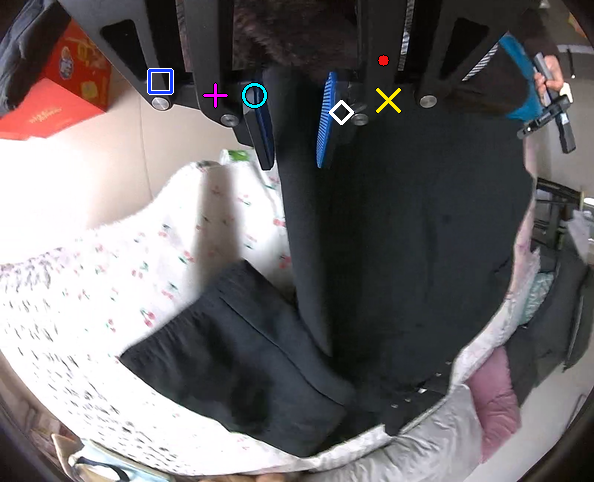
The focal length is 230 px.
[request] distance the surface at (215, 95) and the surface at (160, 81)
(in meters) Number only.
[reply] 0.020
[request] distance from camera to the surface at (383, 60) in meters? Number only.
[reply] 0.048
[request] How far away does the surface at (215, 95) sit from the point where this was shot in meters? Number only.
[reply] 0.063
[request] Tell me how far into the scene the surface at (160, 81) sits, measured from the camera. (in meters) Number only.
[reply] 0.053
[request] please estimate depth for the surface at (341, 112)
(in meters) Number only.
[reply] 0.074
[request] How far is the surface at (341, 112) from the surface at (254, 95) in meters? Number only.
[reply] 0.031
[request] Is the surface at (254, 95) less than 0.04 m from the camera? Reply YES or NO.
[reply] NO
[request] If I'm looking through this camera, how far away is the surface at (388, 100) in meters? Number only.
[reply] 0.065
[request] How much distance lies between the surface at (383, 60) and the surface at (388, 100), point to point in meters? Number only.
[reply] 0.018
